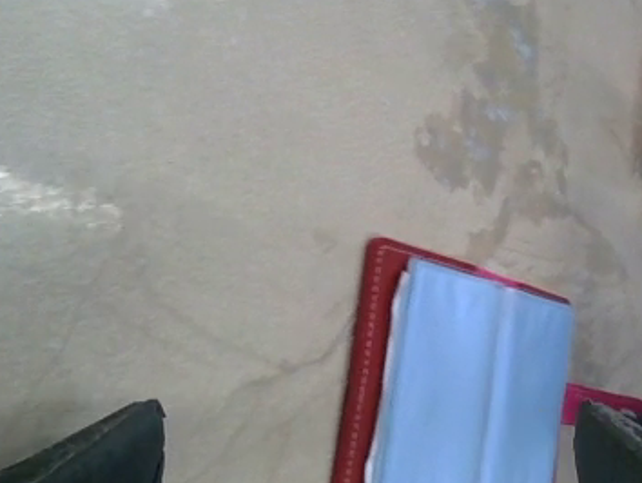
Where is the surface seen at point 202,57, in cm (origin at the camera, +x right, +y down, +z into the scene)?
(-2.8, -4.4, 18.1)

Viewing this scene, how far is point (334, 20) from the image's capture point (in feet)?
0.70

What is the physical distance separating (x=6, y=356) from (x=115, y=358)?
0.02 m

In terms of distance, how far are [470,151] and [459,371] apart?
84 mm

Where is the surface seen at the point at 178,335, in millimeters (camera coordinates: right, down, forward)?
(-34, 23, 176)

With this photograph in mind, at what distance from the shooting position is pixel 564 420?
0.33 m

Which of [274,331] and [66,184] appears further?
[274,331]

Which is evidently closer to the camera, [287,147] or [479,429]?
[287,147]

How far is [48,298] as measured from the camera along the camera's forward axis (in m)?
0.15

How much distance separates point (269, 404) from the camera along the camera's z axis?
0.651ft

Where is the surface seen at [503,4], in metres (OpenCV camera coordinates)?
(0.074, -0.095, 0.286)

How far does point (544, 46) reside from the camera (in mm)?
314

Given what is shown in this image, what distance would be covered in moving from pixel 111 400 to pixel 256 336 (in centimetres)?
4.4

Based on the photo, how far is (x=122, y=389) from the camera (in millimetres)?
166

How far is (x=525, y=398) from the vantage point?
290mm

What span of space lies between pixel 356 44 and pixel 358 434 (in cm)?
12.1

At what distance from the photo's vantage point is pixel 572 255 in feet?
1.13

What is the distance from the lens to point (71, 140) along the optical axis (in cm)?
15.7

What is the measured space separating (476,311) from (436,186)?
0.05 meters

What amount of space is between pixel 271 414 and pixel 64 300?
6.9cm

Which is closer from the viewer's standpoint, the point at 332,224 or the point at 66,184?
the point at 66,184

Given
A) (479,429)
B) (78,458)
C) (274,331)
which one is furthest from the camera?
(479,429)

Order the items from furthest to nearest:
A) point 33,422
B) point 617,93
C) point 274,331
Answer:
point 617,93, point 274,331, point 33,422
